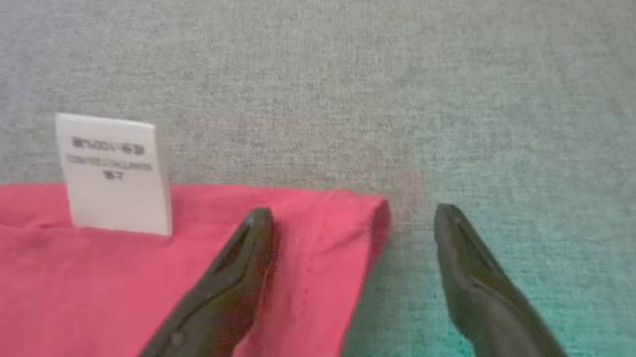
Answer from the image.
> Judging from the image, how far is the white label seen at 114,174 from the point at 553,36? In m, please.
around 0.141 meters
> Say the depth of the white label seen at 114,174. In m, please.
around 0.104 meters
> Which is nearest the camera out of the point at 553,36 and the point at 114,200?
the point at 114,200
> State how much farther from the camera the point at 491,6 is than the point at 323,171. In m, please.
around 0.022 meters
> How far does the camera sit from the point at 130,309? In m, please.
around 0.107 meters
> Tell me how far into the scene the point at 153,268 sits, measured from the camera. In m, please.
around 0.110 meters
